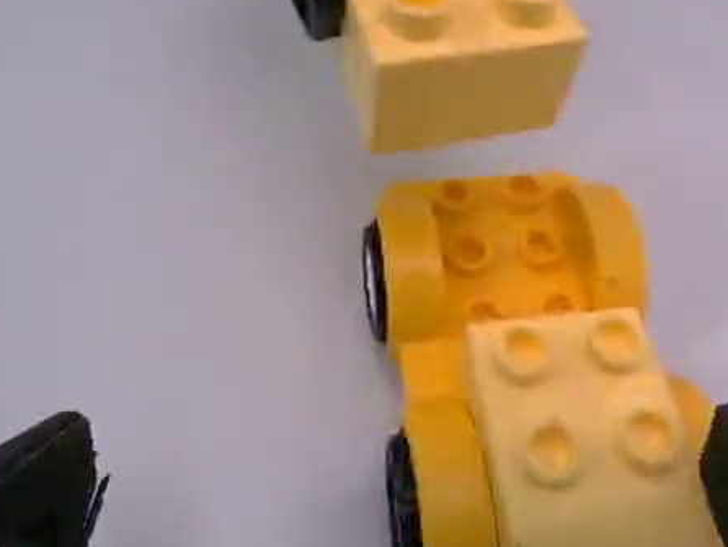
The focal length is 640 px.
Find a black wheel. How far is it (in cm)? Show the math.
Position in the image: (366, 247)
Opposite edges: (370, 224), (378, 340)
Size in pixels = √((378 - 370)² + (340 - 224)²) = 116 px
Real size ≈ 2.6 cm
Depth = focal length · real size / size in pixels = 640 · 2.6 / 116 = 14.3 cm
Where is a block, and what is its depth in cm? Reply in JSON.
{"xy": [464, 35], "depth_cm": 9.0}
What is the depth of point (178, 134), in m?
0.189
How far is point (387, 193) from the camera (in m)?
0.139
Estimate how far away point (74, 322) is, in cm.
15.2
